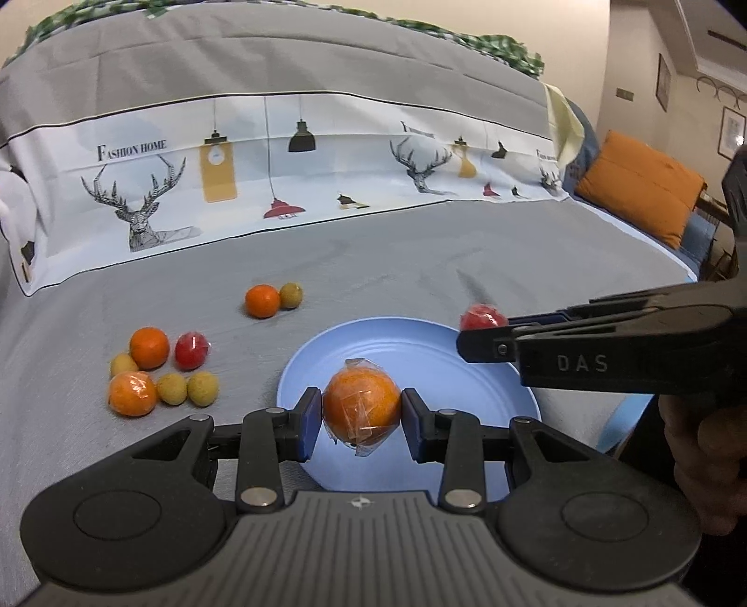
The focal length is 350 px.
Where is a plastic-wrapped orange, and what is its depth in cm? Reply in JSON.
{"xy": [361, 405], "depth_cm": 13.3}
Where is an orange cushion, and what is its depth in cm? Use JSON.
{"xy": [640, 187], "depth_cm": 102.2}
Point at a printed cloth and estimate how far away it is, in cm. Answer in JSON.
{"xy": [280, 154], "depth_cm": 59.7}
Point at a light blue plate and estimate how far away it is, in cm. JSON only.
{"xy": [420, 355], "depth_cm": 31.6}
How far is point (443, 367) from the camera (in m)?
0.306
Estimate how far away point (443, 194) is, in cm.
80.7
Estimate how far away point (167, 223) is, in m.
0.503
